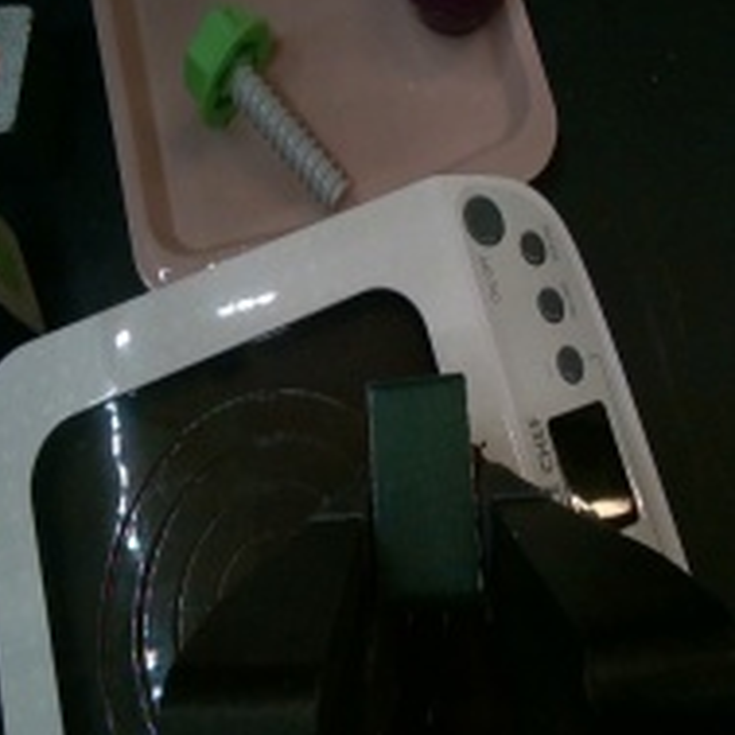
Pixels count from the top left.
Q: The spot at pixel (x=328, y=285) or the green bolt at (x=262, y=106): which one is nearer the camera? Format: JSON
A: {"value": "spot at pixel (x=328, y=285)"}
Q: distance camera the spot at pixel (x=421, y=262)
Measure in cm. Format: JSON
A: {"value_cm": 18.8}
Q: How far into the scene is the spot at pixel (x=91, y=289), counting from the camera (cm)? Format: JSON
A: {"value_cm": 24.2}
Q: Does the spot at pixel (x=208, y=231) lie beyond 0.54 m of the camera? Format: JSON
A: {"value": false}
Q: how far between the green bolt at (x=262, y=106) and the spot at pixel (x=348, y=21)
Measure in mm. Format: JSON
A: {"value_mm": 54}
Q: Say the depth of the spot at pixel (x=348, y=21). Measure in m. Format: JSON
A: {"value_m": 0.261}
